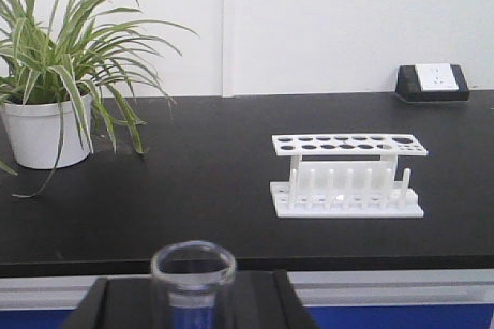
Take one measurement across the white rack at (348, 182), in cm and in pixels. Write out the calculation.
Real size ~ 12.8 cm
Edges: (348, 134), (348, 217)
Apparent size = 217 - 134 = 83 px
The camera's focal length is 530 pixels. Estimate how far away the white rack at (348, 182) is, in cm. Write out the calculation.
Distance = focal length * real size / apparent size = 530 * 12.8 / 83 = 81.7 cm
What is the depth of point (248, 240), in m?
0.736
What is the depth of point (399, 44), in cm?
129.5
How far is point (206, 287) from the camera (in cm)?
10.2
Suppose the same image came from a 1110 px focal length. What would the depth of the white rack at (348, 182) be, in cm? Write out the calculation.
Distance = focal length * real size / apparent size = 1110 * 12.8 / 83 = 171.2 cm
